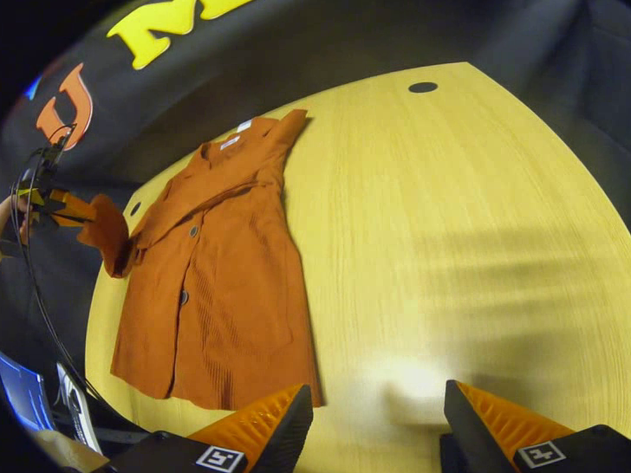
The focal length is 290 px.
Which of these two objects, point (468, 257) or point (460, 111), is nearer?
point (468, 257)

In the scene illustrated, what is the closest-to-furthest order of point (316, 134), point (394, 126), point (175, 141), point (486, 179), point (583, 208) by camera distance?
point (583, 208)
point (486, 179)
point (394, 126)
point (316, 134)
point (175, 141)

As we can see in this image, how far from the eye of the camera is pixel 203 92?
53.5 centimetres

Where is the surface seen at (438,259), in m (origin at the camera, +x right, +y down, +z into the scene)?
(0.112, 0.023, 0.237)

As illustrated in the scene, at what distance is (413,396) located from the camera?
6.99 inches

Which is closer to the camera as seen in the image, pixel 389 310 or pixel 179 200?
pixel 389 310

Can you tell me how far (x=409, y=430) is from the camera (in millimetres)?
161

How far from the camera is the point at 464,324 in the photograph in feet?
0.630

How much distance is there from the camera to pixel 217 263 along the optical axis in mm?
362

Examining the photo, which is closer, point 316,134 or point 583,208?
point 583,208

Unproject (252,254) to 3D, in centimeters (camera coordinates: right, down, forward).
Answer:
(-7.8, 2.3, 33.8)

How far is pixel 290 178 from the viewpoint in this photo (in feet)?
1.363

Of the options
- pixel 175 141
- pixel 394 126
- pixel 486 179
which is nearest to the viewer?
pixel 486 179

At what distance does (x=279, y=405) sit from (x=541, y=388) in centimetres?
19.3

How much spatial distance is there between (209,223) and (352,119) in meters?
0.308

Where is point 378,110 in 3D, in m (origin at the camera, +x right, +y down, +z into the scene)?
(0.096, -0.256, 0.440)

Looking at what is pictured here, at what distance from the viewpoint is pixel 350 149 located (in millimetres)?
396

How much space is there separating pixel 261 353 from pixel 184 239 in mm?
283

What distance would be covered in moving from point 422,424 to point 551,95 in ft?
2.729

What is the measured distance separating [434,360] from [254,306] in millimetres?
197

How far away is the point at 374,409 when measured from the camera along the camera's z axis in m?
0.185

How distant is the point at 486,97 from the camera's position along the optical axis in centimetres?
35.5

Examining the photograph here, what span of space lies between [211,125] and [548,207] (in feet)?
2.453
